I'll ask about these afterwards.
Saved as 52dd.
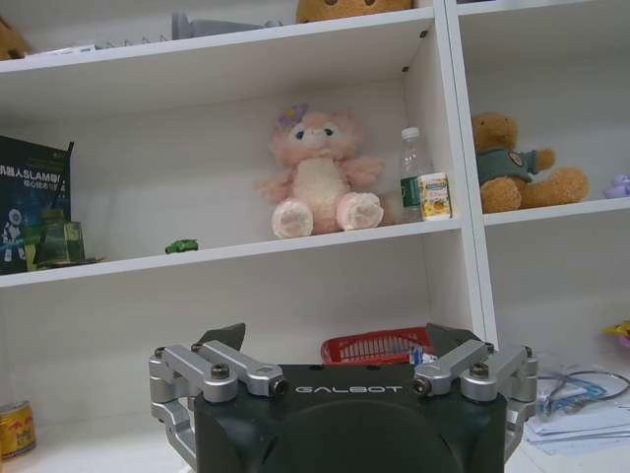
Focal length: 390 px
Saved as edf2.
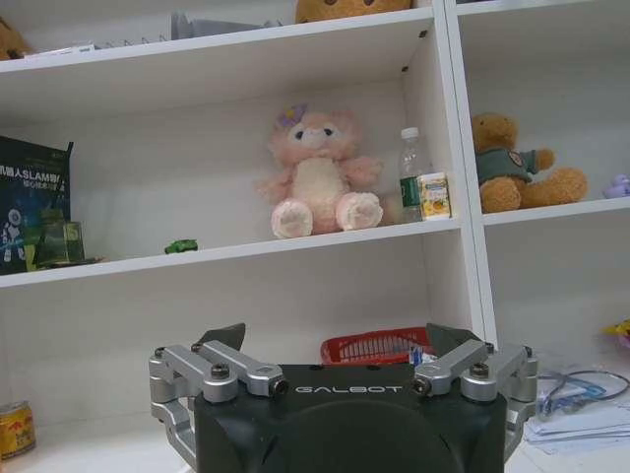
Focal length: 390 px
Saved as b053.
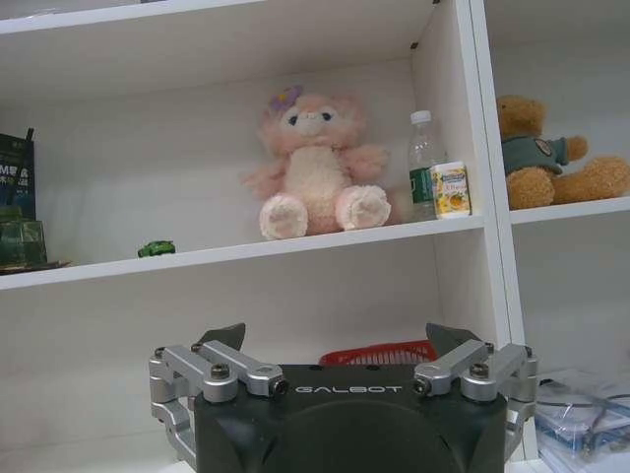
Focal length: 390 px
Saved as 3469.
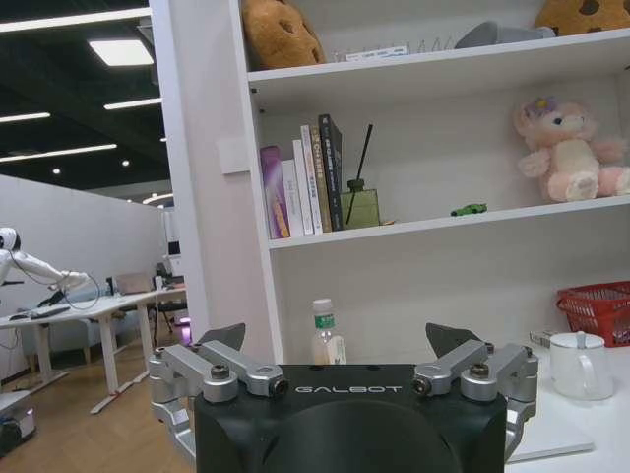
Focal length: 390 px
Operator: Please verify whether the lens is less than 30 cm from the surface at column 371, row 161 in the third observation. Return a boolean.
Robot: false
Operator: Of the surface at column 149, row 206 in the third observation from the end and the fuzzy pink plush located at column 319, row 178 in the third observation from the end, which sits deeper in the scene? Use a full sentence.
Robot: Between the fuzzy pink plush located at column 319, row 178 in the third observation from the end and the surface at column 149, row 206 in the third observation from the end, the one that lies farther from the camera is the surface at column 149, row 206 in the third observation from the end.
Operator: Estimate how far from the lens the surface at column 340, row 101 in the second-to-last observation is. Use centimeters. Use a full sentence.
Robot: Seen from the camera, the surface at column 340, row 101 in the second-to-last observation lies at a depth of 68.0 cm.
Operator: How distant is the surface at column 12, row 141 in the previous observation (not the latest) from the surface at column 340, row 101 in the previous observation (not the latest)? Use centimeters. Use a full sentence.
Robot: The vector from the surface at column 340, row 101 in the previous observation (not the latest) to the surface at column 12, row 141 in the previous observation (not the latest) has a length of 61.5 cm.
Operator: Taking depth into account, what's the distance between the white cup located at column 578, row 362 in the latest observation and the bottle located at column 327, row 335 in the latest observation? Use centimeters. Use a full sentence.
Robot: From the white cup located at column 578, row 362 in the latest observation to the bottle located at column 327, row 335 in the latest observation it is 45.5 cm.
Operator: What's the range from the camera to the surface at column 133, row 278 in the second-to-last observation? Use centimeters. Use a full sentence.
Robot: The z-distance from the camera to the surface at column 133, row 278 in the second-to-last observation is 76.7 cm.
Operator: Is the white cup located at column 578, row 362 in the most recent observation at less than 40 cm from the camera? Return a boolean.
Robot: false
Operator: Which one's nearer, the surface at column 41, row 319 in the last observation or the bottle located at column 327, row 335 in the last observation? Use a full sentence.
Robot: From the camera's viewpoint, the closer of the surface at column 41, row 319 in the last observation and the bottle located at column 327, row 335 in the last observation is the bottle located at column 327, row 335 in the last observation.
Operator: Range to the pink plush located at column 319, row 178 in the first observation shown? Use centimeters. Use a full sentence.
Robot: The pink plush located at column 319, row 178 in the first observation shown is at a depth of 73.1 cm.
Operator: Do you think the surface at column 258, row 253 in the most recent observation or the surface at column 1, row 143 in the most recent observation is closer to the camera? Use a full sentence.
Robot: Of the surface at column 258, row 253 in the most recent observation and the surface at column 1, row 143 in the most recent observation, the one in front from the camera's view is the surface at column 258, row 253 in the most recent observation.
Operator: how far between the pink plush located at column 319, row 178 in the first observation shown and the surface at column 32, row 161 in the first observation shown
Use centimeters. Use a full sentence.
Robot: The real-world distance between the pink plush located at column 319, row 178 in the first observation shown and the surface at column 32, row 161 in the first observation shown is approximately 58.0 cm.
